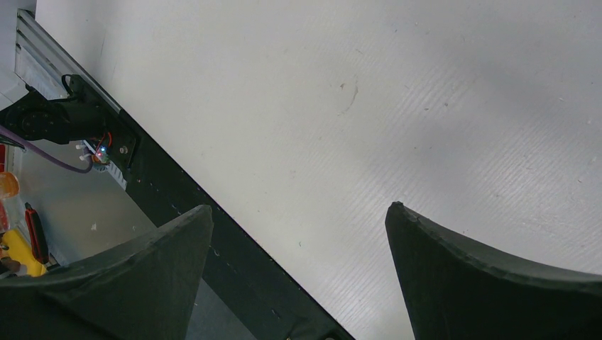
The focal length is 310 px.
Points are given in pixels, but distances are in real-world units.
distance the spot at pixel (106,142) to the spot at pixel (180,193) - 18.2 centimetres
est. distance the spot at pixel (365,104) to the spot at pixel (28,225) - 87.9 centimetres
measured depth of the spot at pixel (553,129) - 23.8 centimetres
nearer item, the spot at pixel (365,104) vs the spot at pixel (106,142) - The spot at pixel (365,104)
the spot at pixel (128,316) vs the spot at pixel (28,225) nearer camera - The spot at pixel (128,316)
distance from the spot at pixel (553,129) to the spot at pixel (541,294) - 24.8 centimetres
